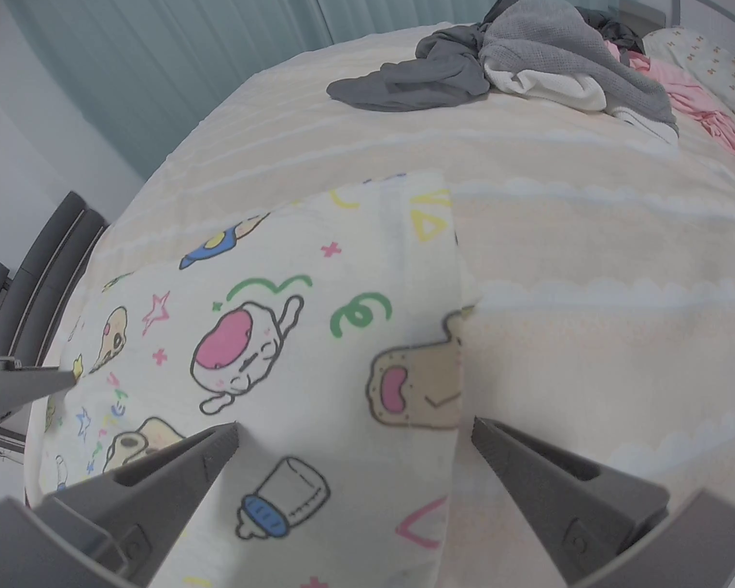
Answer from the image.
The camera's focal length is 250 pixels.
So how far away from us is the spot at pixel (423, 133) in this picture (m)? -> The depth of the spot at pixel (423, 133) is 0.193 m.
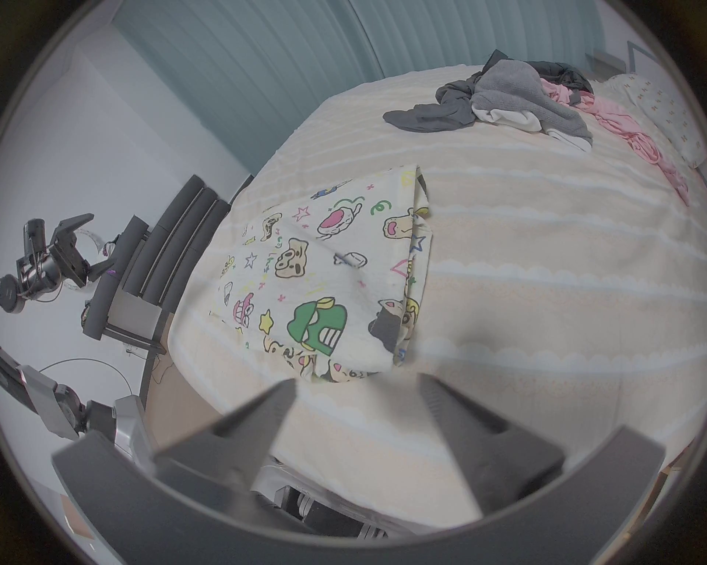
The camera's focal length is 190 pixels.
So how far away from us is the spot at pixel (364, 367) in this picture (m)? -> The depth of the spot at pixel (364, 367) is 0.106 m.
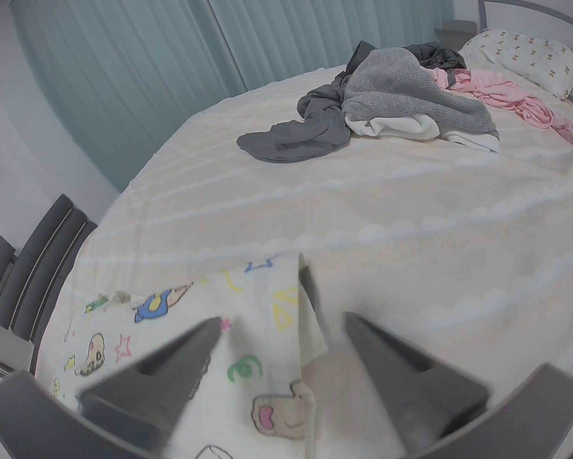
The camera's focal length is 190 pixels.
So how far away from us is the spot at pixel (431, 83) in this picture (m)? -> The depth of the spot at pixel (431, 83) is 0.169 m.
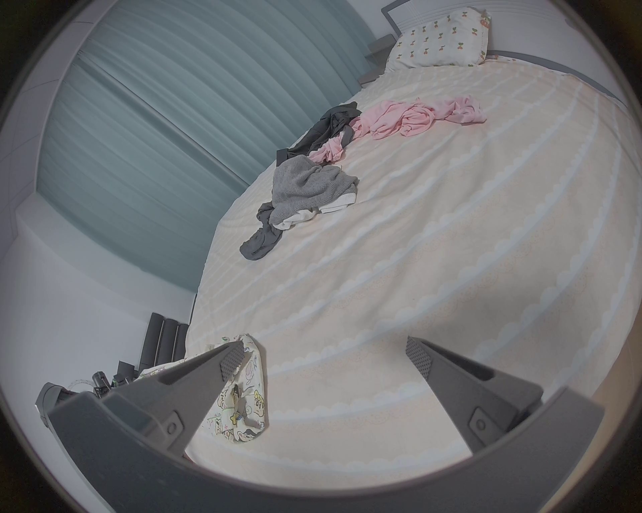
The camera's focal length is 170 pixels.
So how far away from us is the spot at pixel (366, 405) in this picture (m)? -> The depth of the spot at pixel (366, 405) is 0.153 m.
